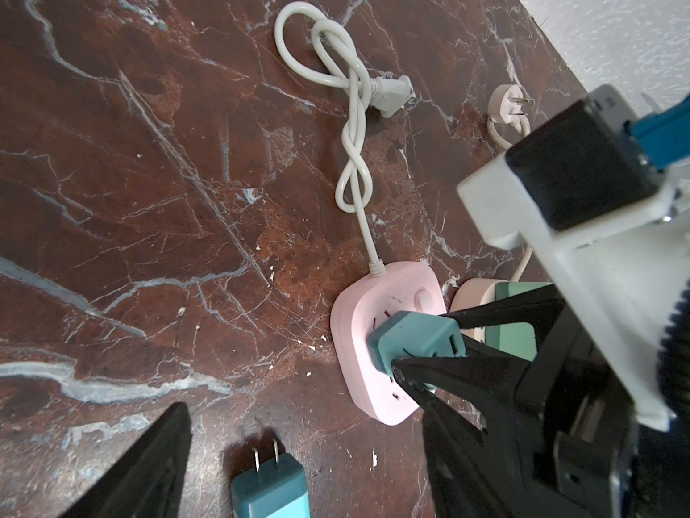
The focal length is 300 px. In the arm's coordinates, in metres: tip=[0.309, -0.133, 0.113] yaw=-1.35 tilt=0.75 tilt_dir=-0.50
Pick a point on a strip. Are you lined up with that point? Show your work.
Strip: pixel (355, 327)
Where the gripper would land, going straight down: (214, 352)
Offset right in the image ≈ 0.084 m
Offset up in the image ≈ 0.010 m
Image right, in the arm's axes = (cos(yaw), sin(yaw)) = (cos(-1.35), sin(-1.35)) = (0.219, -0.976)
Image up, in the arm's axes = (-sin(yaw), cos(yaw)) = (0.976, 0.219)
Move = offset right · image right + offset up · image up = 0.084 · (0.219, -0.976) + 0.010 · (0.976, 0.219) = (0.028, -0.080) m
Target = tip + move = (0.309, -0.133) + (0.028, -0.080) = (0.337, -0.213) m
Distance to move = √(0.028² + (-0.080)²) = 0.085 m
Lined up (within 0.02 m)? 0.085 ≥ 0.02, so no
